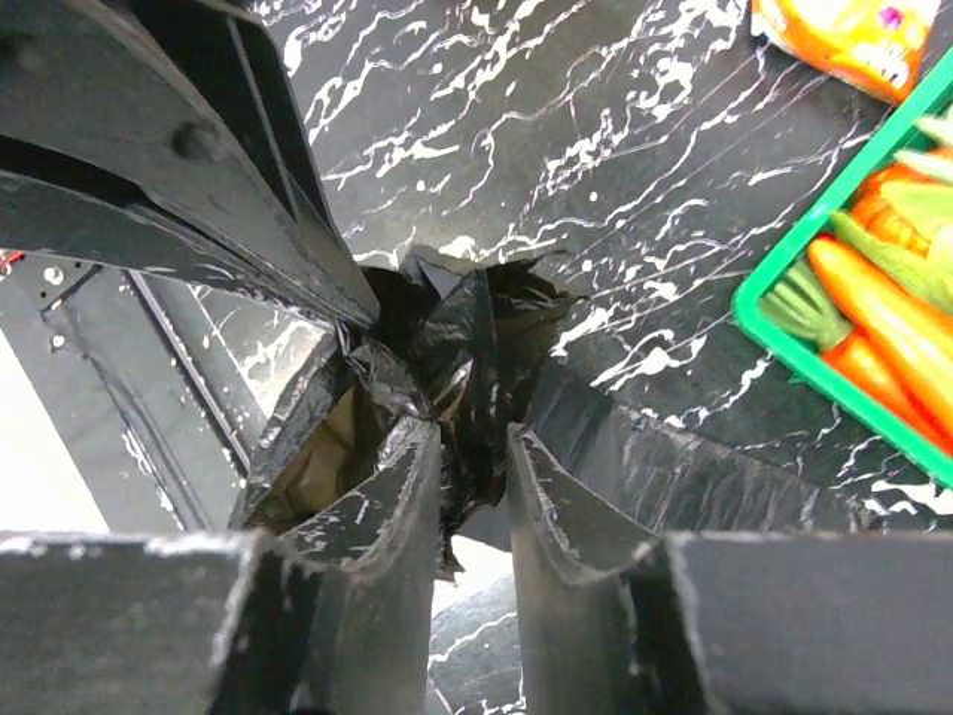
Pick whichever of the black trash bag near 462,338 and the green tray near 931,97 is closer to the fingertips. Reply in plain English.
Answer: The black trash bag sits closer.
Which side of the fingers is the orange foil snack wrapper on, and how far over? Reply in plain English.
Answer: Looks like 237 millimetres right.
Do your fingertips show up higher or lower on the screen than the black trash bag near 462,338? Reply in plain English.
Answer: In the photo, the fingertips appear lower than the black trash bag near 462,338.
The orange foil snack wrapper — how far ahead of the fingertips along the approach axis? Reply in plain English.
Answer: 291 millimetres.
